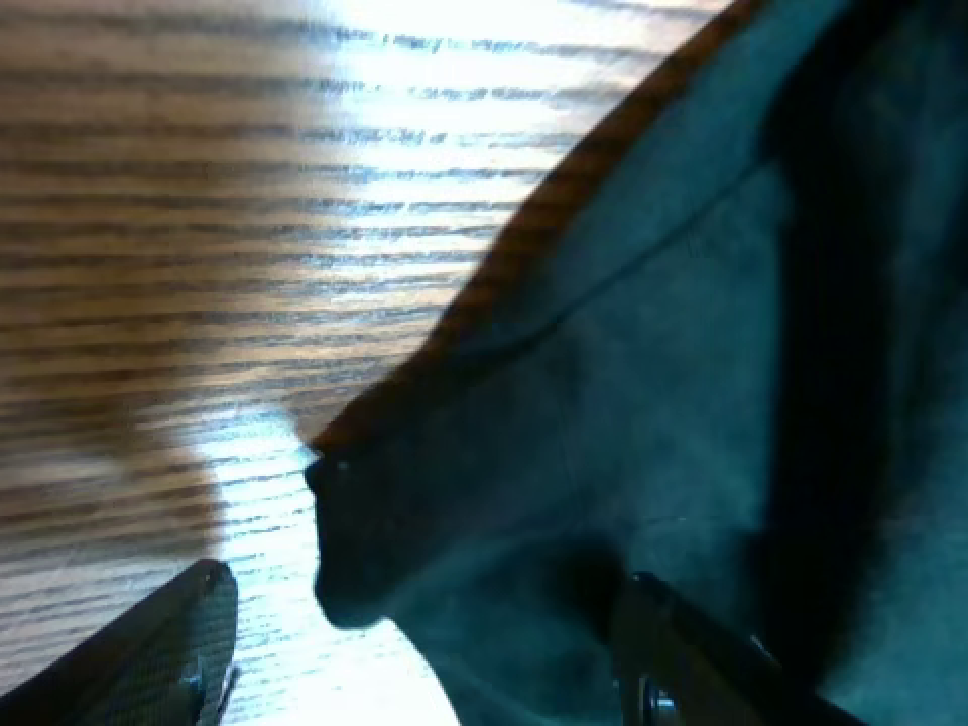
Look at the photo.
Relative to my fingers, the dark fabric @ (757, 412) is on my right.
